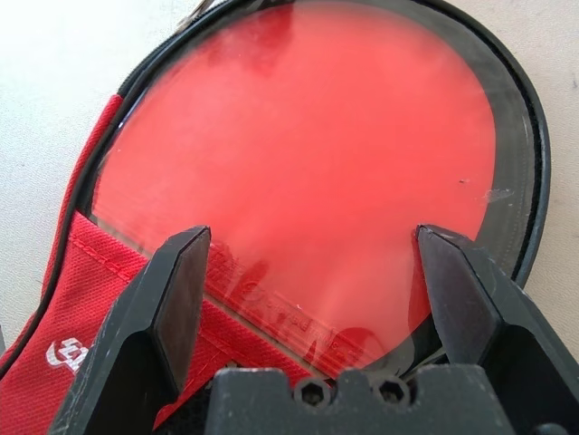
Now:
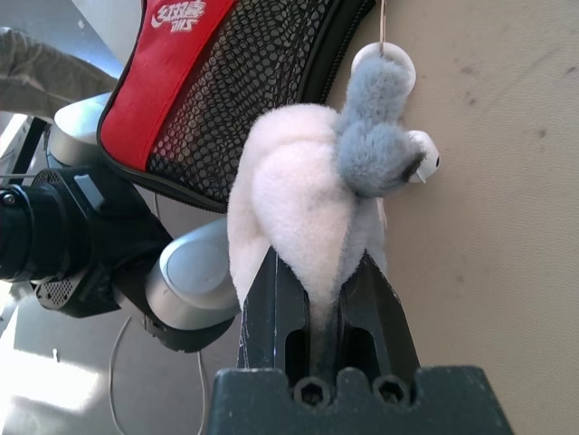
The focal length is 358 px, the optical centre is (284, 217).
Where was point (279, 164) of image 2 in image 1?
out of view
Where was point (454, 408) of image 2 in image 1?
on the gripper
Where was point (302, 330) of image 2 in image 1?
on the gripper
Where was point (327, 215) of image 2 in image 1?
out of view
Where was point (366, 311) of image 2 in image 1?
on the gripper
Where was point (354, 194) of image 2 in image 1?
out of view
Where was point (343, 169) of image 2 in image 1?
out of view
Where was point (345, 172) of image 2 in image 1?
out of view
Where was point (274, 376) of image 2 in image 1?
on the gripper
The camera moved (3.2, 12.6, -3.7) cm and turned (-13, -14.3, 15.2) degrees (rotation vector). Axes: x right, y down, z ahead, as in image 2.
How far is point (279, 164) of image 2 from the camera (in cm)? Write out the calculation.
Match in image 1: out of view, so can't triangulate
Depth ≈ 10.2 cm
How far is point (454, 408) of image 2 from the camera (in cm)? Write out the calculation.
Match in image 1: it moves with the camera, so can't triangulate
Depth ≈ 5.5 cm
